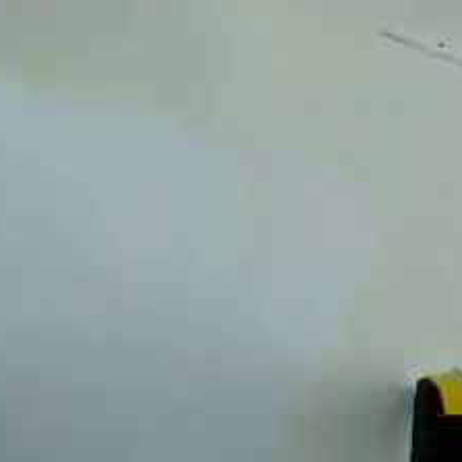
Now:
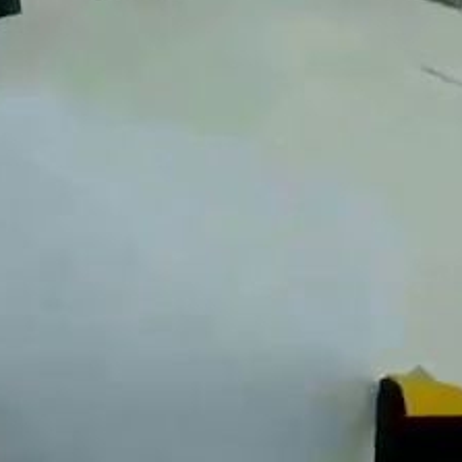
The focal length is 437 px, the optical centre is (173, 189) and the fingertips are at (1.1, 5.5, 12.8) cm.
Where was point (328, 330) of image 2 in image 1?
[300, 313]
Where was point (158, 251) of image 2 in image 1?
[119, 233]
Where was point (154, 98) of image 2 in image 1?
[112, 74]
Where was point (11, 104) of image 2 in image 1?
out of view
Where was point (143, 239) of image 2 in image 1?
[105, 221]
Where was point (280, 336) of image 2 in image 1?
[250, 320]
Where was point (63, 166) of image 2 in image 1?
[23, 149]
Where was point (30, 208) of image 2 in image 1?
out of view
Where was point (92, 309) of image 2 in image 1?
[55, 297]
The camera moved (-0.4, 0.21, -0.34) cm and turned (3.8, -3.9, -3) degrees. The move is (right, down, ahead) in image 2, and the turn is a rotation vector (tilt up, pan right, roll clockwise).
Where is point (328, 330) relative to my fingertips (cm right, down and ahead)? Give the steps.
Match in image 1: (300, 313)
Lens distortion: too large to triangulate
Depth by eye ≈ 13.6 cm
Right of the camera ≈ 5.3 cm
Down from the camera ≈ 4.8 cm
Offset = (right, down, depth) - fingertips = (5.3, 4.8, 13.6) - (1.1, 5.5, 12.8) = (4.2, -0.7, 0.8) cm
Would the fingertips close on that exact spot? maybe
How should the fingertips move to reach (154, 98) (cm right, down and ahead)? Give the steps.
Match in image 1: (112, 74)
Lens distortion: small
Without the rotation = (112, 74) rotated by (-3.8, 3.9, 3) degrees = (148, 103)
Shift in x = 148 - 154 = -6 px, too small to triangulate
Depth by eye ≈ 29.4 cm
Right of the camera = (x - centre x) × depth / focal length = (154 - 173) × 29.4 / 437 = -1.3 cm
Down from the camera = (y - centre y) × depth / focal length = (98 - 189) × 29.4 / 437 = -6.1 cm
Offset = (right, down, depth) - fingertips = (-1.3, -6.1, 29.4) - (1.1, 5.5, 12.8) = (-2.4, -11.6, 16.6) cm
Would the fingertips close on that exact spot? no
